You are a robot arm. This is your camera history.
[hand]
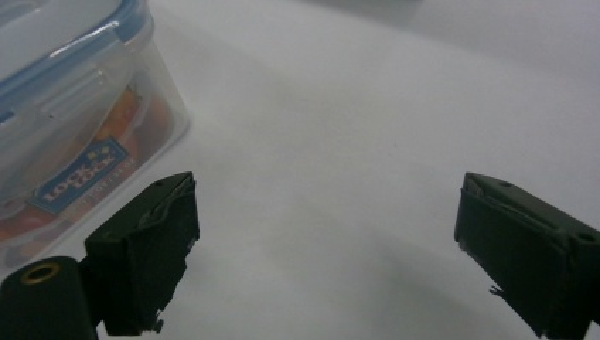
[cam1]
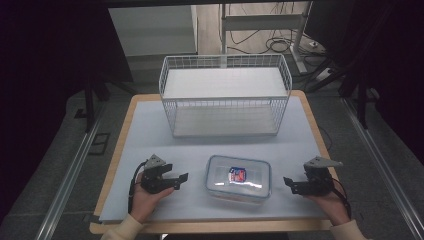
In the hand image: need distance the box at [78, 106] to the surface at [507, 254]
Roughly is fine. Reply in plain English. Best guess: 5 inches.
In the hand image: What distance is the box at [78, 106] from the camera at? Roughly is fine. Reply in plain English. Roughly 4 inches.
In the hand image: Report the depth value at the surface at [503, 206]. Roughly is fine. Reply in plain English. It's 3 inches away.
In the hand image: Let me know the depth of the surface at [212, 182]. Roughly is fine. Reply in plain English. The depth is 6 inches.
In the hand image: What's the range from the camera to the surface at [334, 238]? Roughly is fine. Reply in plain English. It's about 5 inches away.
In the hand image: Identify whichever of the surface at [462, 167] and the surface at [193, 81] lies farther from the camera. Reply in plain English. The surface at [193, 81] lies farther out.
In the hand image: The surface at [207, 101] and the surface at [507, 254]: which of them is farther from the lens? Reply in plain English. The surface at [207, 101] lies farther out.
